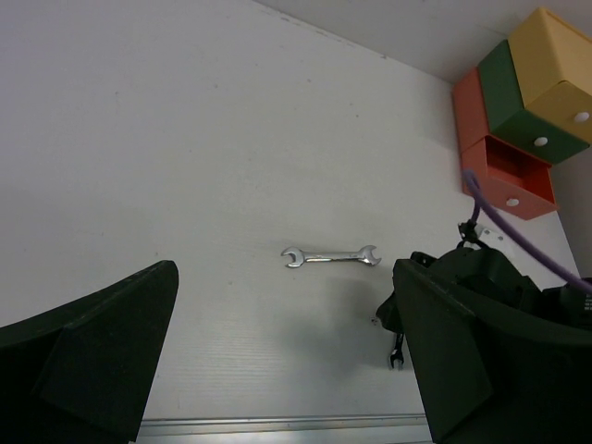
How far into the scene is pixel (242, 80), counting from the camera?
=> The camera is 56.7 centimeters from pixel (242, 80).
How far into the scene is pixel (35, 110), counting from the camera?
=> The camera is 41.9 centimeters from pixel (35, 110).
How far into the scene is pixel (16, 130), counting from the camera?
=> The camera is 40.1 centimeters from pixel (16, 130).
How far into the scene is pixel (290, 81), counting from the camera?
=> The camera is 60.9 centimeters from pixel (290, 81).
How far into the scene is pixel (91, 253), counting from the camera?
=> The camera is 38.2 centimeters from pixel (91, 253).
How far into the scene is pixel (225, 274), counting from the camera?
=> The camera is 43.2 centimeters from pixel (225, 274).
